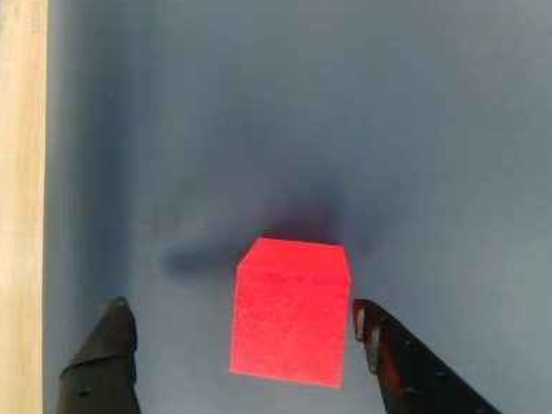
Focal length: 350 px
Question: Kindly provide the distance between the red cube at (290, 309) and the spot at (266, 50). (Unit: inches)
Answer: Somewhere around 4.0 in.

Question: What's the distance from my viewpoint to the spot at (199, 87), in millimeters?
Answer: Looks like 146 mm.

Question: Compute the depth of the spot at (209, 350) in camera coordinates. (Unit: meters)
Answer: It's 0.167 m away.

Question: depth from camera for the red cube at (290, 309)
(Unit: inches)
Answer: Estimated at 4.6 in.

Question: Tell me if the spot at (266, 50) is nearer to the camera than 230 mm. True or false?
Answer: True.

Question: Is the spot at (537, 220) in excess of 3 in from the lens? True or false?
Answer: True.

